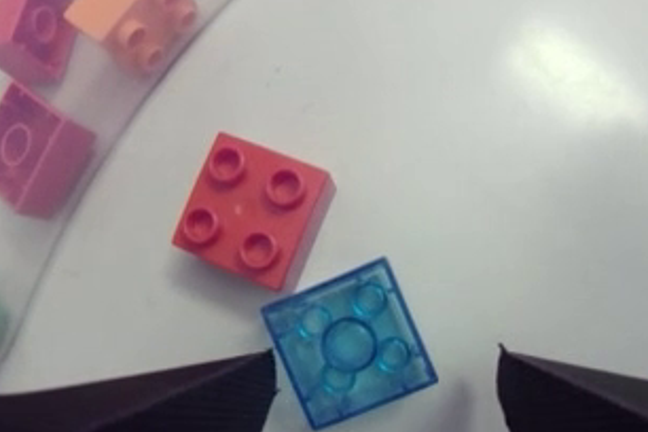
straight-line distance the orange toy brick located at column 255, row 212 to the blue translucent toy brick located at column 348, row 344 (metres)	0.038
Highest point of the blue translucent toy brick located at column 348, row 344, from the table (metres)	0.021
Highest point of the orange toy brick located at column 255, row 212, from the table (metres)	0.022
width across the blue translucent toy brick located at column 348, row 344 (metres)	0.031
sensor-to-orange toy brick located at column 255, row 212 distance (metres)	0.113
